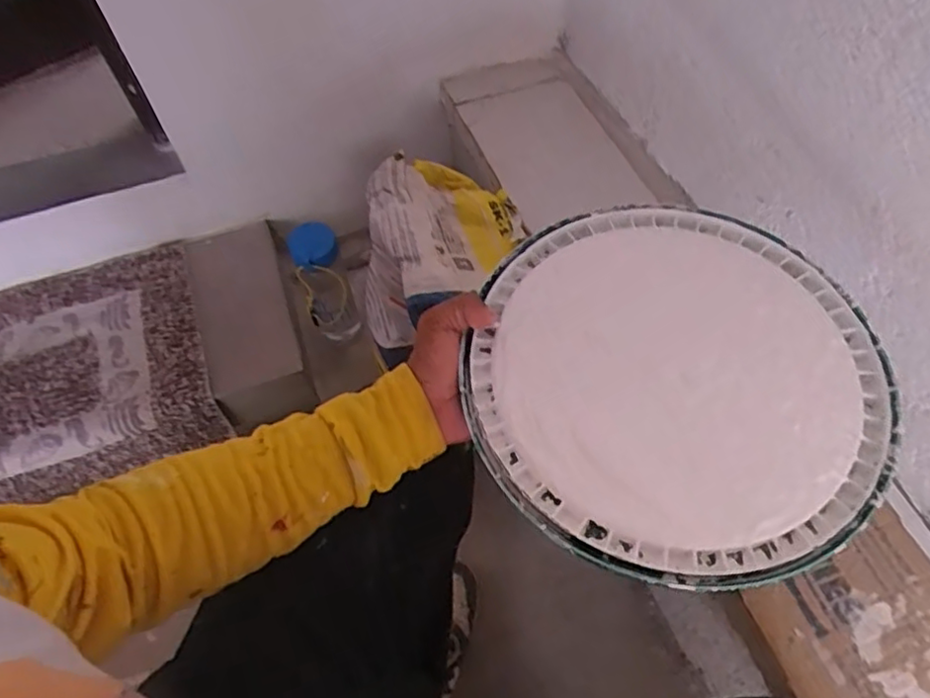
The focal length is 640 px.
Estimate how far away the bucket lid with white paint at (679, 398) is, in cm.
47.9
